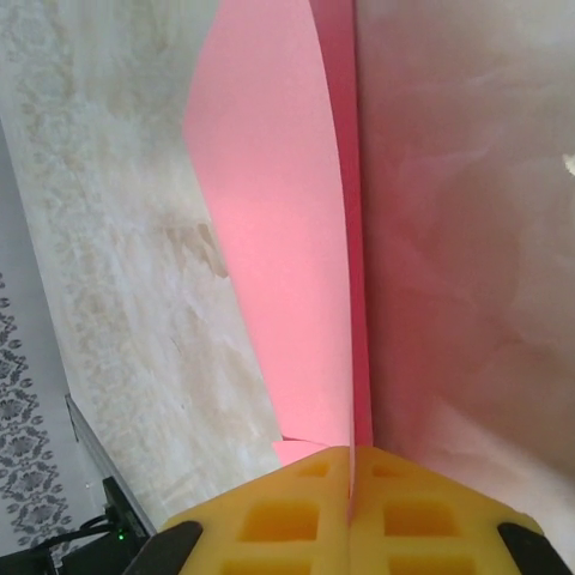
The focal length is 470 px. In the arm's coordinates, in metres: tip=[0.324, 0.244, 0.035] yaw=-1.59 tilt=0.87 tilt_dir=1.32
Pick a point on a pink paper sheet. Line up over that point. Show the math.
Pink paper sheet: at (260, 132)
Spot straight below the gripper: (436, 423)
Gap right in the picture: about -0.066 m
Gap up in the picture: about 0.067 m
Picture right, in the arm's axes = (cos(yaw), sin(yaw)) = (cos(-1.59), sin(-1.59)) = (-0.019, -1.000)
Picture up, in the arm's axes = (-sin(yaw), cos(yaw)) = (1.000, -0.019)
Move = gap right * picture right + gap up * picture up = -0.066 * (-0.019, -1.000) + 0.067 * (1.000, -0.019) = (0.068, 0.065) m
Goal = tip + move = (0.324, 0.244) + (0.068, 0.065) = (0.392, 0.309) m
Length of the move = sqrt(0.068^2 + 0.065^2) = 0.094 m
Lined up to begin with (within 0.02 m)? 0.094 >= 0.02, so no
